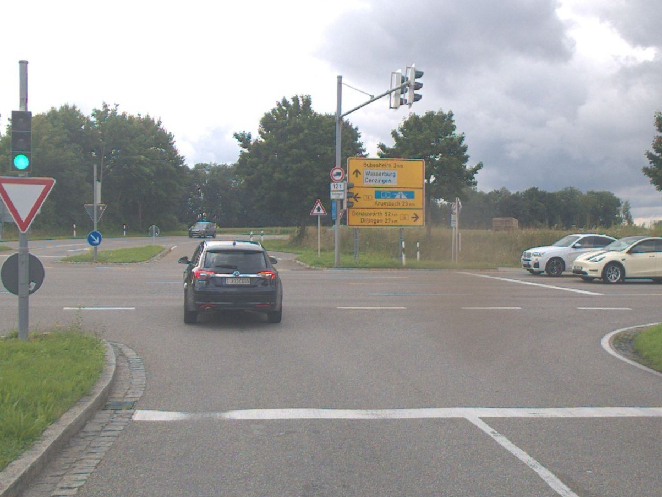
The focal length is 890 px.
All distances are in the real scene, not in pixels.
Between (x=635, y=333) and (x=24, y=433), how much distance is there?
12551 millimetres

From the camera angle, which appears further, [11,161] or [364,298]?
[11,161]

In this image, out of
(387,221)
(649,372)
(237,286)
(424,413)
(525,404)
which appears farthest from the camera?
(387,221)

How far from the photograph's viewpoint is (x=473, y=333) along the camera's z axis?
16.0m

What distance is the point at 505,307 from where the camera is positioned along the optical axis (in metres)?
21.0

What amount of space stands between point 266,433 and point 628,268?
25.9 metres

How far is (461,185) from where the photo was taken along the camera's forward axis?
54.9 meters

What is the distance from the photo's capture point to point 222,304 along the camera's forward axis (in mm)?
15599

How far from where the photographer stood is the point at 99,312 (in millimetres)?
18448

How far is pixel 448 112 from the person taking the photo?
55.4 m

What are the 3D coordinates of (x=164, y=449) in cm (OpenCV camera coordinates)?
(-126, 146, 680)

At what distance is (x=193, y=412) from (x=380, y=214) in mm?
29884

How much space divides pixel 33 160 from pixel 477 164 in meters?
35.7

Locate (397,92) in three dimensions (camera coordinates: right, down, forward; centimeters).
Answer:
(228, -512, 3056)

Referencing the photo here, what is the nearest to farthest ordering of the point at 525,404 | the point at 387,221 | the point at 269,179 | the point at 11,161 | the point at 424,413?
1. the point at 424,413
2. the point at 525,404
3. the point at 387,221
4. the point at 269,179
5. the point at 11,161

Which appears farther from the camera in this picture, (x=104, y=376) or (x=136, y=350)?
(x=136, y=350)

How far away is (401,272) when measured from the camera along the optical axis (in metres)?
34.3

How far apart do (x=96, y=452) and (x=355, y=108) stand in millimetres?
28669

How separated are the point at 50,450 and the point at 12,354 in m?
4.84

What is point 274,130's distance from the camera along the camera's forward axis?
222 feet

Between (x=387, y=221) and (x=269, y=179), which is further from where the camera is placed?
(x=269, y=179)

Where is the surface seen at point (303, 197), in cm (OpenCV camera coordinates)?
(-206, -364, 6685)

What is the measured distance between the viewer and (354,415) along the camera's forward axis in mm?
8371
